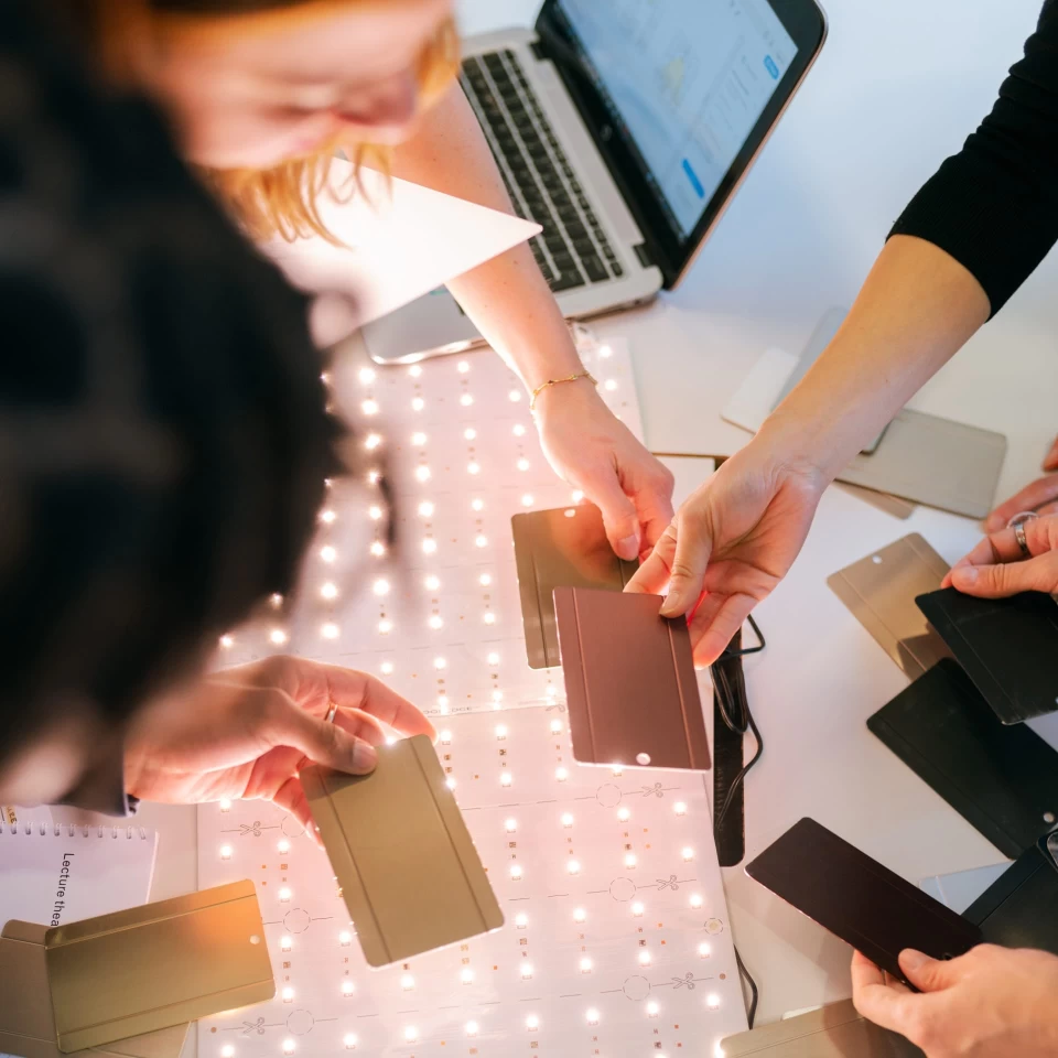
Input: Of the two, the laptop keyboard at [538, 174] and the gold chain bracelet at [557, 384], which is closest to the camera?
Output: the gold chain bracelet
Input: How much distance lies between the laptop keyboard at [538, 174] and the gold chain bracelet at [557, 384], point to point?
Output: 10.0in
